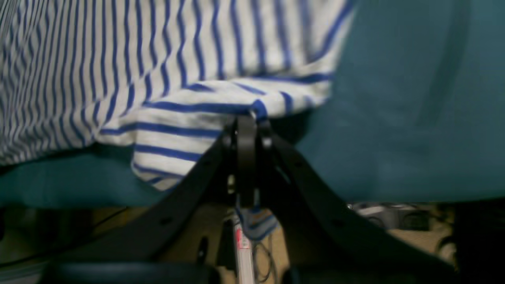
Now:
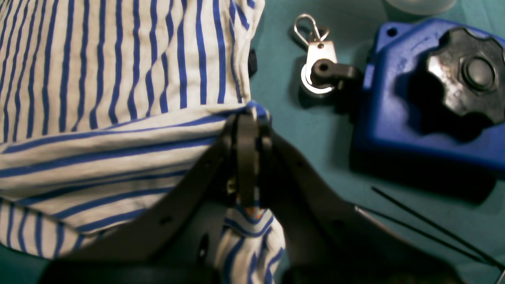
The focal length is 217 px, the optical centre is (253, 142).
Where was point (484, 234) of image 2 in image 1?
out of view
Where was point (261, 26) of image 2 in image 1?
out of view
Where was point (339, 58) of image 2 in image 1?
out of view
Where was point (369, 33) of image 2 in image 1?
out of view
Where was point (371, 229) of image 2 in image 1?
on the gripper
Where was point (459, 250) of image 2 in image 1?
out of view
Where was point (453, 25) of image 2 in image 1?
out of view
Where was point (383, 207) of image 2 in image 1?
out of view
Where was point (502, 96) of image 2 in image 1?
out of view
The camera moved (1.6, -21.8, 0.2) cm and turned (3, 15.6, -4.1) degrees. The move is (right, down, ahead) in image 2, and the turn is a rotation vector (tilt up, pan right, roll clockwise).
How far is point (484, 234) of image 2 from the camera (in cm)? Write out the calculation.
Match in image 1: out of view, so can't triangulate
Depth by eye ≈ 16.6 cm
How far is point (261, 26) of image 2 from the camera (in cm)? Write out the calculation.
Match in image 1: out of view, so can't triangulate
Depth by eye ≈ 19.7 cm
